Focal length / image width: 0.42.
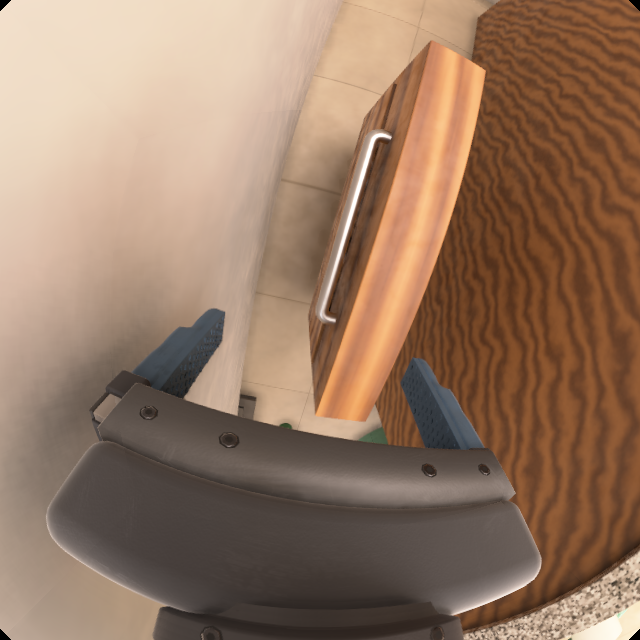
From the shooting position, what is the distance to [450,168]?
210 millimetres

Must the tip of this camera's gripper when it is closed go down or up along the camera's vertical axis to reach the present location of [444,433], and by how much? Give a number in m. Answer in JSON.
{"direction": "down", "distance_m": 0.032}

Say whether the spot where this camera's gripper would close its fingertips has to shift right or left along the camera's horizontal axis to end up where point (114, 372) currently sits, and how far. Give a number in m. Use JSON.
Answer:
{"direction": "left", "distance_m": 0.089}

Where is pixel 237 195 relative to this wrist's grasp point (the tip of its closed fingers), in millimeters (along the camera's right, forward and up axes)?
(-83, 92, 144)

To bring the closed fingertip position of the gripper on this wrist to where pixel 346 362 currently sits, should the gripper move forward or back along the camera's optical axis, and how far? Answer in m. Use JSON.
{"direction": "forward", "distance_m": 0.140}

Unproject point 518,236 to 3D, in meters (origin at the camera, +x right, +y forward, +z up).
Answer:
(0.356, 0.372, 0.150)

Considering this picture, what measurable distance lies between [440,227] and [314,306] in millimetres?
334

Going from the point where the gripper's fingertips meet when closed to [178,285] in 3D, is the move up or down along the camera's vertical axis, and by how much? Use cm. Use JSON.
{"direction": "up", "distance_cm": 4.0}

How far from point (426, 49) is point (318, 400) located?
1.402 ft

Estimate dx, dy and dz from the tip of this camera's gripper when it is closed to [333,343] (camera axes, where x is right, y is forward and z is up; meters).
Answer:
(0.017, 0.161, -0.010)

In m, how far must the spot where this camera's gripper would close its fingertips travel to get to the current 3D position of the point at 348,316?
0.128

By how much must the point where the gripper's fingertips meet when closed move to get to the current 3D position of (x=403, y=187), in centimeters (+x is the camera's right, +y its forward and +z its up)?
(7.8, 6.6, 13.9)

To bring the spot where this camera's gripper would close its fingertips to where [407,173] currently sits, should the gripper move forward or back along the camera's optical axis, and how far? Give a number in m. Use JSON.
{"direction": "forward", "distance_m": 0.060}

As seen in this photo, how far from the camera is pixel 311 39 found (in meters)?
0.270

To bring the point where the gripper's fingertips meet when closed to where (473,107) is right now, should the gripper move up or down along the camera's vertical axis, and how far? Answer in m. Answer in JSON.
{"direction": "up", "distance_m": 0.234}

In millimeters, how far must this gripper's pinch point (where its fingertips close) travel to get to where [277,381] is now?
794

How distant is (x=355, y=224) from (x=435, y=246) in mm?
119

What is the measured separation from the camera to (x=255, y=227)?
16.79 inches

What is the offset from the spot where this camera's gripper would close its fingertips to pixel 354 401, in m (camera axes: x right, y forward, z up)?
(0.043, 0.165, -0.083)

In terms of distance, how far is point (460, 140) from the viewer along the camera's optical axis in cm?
19.7
